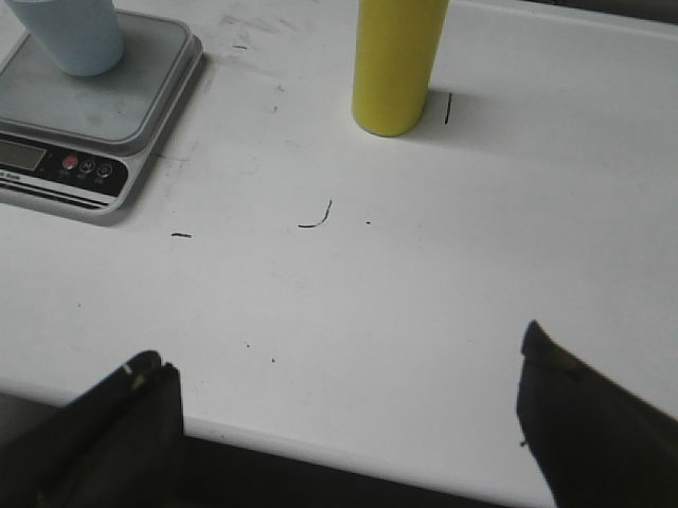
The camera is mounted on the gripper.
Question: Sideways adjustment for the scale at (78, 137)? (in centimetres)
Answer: For the scale at (78, 137): 20.6 cm to the left.

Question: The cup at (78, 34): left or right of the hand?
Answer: For the cup at (78, 34), it's left.

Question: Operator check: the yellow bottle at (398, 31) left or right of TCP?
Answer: I'm going with right.

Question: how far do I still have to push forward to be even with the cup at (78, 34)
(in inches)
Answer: Close to 12.7 in.

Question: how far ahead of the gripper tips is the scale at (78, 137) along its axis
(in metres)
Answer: About 0.314 m.

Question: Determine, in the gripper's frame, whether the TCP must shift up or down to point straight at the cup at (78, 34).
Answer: In the end effector's frame, pointing straight at the cup at (78, 34) requires the gripper to move up.

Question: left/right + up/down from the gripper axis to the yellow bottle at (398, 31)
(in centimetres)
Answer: In the gripper's frame, pointing the fingers straight at the yellow bottle at (398, 31) calls for a shift of 3.8 cm to the right and 8.0 cm up.

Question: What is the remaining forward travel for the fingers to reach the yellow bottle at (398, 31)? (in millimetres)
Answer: 287 mm in the pointing direction.

